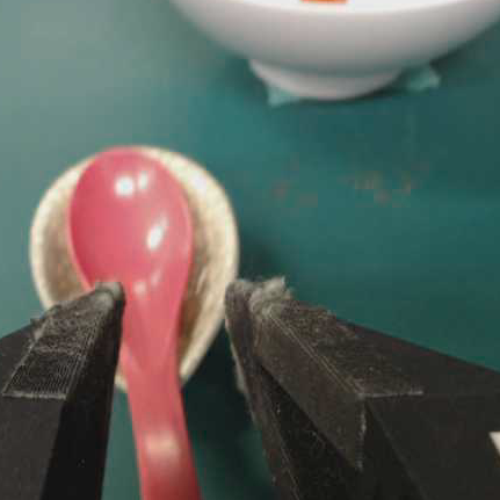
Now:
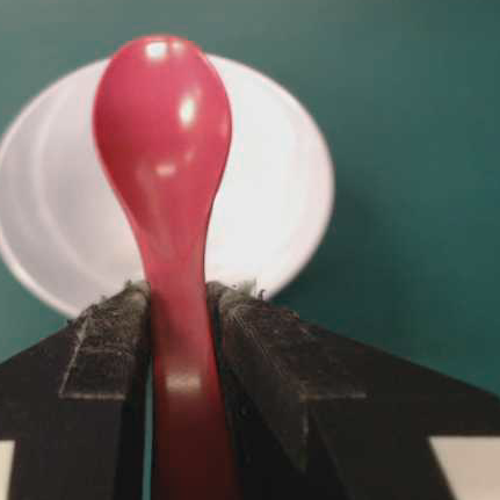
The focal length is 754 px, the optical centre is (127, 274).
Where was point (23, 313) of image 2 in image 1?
[168, 121]
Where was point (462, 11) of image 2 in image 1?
out of view
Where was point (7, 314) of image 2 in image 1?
[147, 123]
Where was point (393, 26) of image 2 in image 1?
out of view
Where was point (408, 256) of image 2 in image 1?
out of view
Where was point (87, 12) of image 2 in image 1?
out of view
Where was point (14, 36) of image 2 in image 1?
out of view
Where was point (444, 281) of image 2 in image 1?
out of view
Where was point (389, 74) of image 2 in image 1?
out of view
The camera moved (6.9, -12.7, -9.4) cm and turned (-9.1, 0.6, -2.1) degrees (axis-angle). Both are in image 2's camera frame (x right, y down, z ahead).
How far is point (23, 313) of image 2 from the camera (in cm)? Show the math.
In image 1: (168, 121)
Lens distortion: small
Without the rotation = (168, 121) rotated by (9.1, -0.6, 2.1) degrees = (170, -7)
Parallax in y = -7 − 313 = -320 px
Pixels from centre = -7 − 274 = -281 px
Depth = (focal length × move down − pixels from centre × move ahead) ÷ parallax = (754 × (-12.7) − (-281) × (-9.4)) ÷ (-320) = (-9575.8 − 2641.4) ÷ (-320) = -12217.2 ÷ (-320) = 38.2 cm
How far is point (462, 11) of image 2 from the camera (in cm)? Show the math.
In image 1: out of view, so can't triangulate
Depth by eye ≈ 45.2 cm
